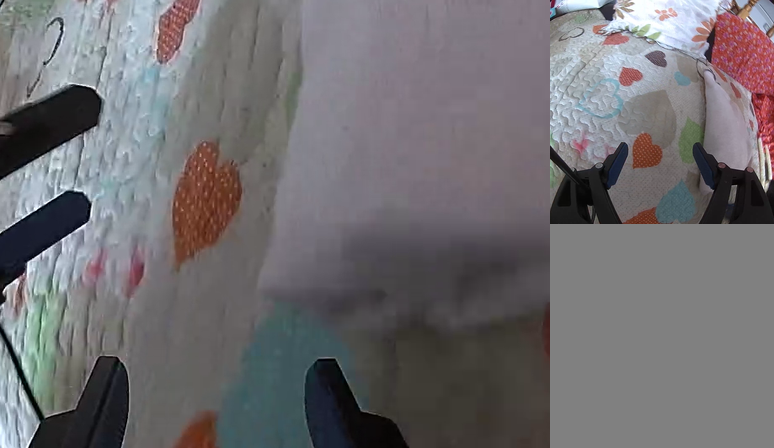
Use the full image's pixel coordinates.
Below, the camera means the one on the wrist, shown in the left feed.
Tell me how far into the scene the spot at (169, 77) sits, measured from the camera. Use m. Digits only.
0.324
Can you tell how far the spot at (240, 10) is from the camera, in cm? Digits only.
27.1
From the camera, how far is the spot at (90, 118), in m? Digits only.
0.169
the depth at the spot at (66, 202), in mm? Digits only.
234
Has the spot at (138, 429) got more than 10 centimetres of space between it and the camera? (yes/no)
yes
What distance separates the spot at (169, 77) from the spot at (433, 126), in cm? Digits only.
25.6
